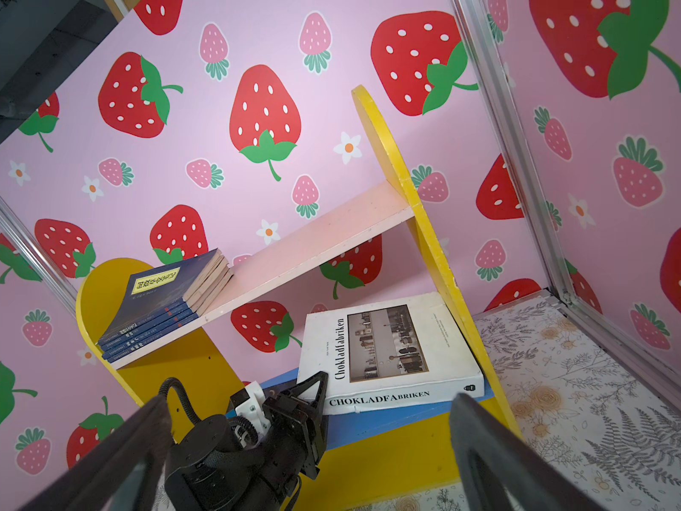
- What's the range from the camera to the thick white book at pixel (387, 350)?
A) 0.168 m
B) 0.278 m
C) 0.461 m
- C) 0.461 m
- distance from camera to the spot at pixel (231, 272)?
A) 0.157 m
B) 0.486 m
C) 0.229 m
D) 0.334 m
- B) 0.486 m
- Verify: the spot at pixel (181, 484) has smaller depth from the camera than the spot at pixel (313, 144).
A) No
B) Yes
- B) Yes
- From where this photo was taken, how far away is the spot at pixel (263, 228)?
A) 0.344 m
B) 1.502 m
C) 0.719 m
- C) 0.719 m
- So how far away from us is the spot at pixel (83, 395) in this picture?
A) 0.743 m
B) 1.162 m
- A) 0.743 m
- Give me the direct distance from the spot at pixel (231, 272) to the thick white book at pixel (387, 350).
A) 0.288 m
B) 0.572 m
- A) 0.288 m
